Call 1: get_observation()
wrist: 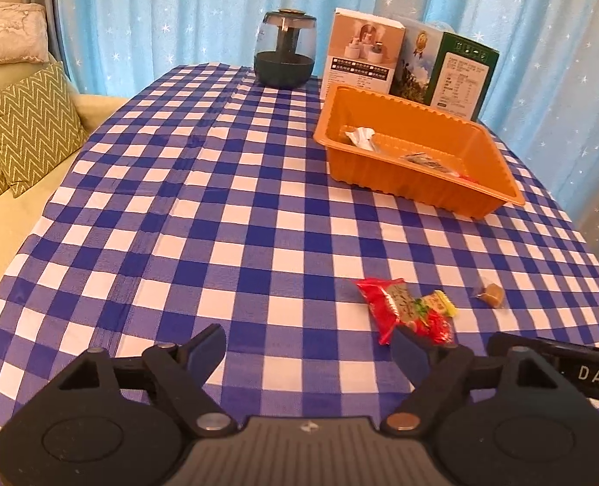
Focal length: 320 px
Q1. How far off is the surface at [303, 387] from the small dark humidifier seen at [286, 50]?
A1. 0.623 m

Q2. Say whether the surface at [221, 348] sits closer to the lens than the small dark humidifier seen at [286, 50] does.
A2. yep

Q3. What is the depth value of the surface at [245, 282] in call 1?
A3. 0.274 m

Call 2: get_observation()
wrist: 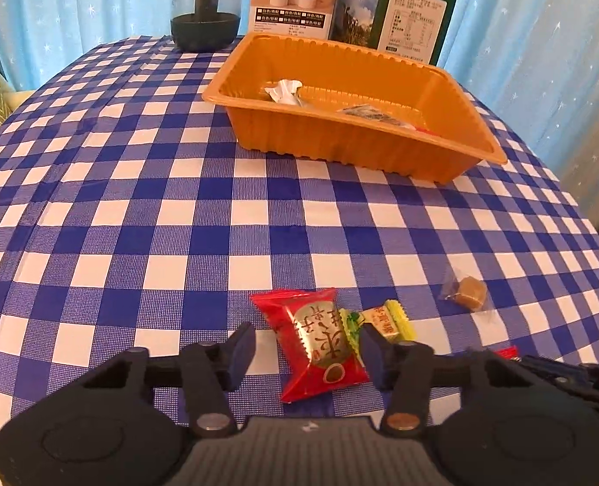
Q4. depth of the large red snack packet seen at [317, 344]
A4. 0.152 m

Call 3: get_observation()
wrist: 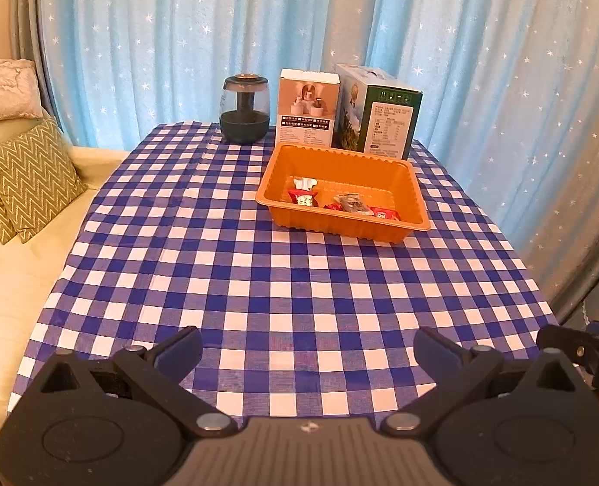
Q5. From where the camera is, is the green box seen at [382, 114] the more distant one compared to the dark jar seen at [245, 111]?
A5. nope

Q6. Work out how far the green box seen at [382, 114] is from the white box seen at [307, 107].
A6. 0.173 m

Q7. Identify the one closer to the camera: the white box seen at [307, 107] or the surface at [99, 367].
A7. the surface at [99, 367]

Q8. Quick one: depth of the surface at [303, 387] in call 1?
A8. 0.215 m

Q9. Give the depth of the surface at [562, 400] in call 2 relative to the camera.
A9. 0.051 m

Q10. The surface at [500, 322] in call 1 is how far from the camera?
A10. 0.275 m

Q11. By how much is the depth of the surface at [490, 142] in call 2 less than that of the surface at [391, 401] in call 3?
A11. 0.059 m

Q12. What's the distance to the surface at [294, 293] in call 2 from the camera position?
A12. 0.184 m

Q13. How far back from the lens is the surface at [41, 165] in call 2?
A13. 0.247 m

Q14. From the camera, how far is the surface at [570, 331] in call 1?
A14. 0.272 m

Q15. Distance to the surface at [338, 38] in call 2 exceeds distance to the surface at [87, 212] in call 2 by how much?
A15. 0.278 m

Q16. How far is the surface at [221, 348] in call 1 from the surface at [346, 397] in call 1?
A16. 0.129 m

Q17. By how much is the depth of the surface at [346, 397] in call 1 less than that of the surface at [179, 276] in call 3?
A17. 0.221 m

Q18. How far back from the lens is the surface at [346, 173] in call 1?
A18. 0.379 m

